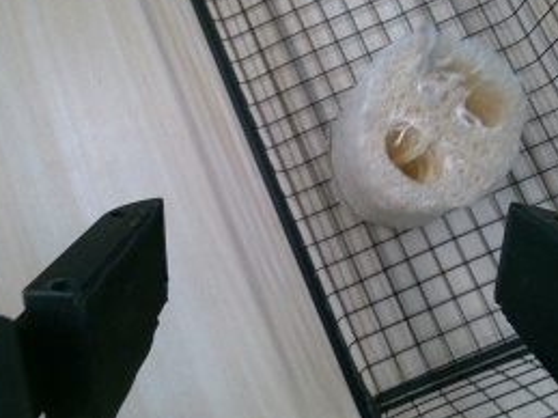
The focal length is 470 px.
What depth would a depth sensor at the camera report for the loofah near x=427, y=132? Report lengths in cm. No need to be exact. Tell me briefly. Approximately 16 centimeters.
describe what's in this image A pale loofah slice with holes sits in a black wire mesh basket on a light wood-grain surface, with black gripper fingers at the left and right edges.
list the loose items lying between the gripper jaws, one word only loofah
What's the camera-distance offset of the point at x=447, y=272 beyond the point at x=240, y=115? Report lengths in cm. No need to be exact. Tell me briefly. 7 centimeters farther.
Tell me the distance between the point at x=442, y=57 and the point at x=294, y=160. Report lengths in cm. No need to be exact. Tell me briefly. Estimated: 10 centimeters.
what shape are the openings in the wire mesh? roughly square
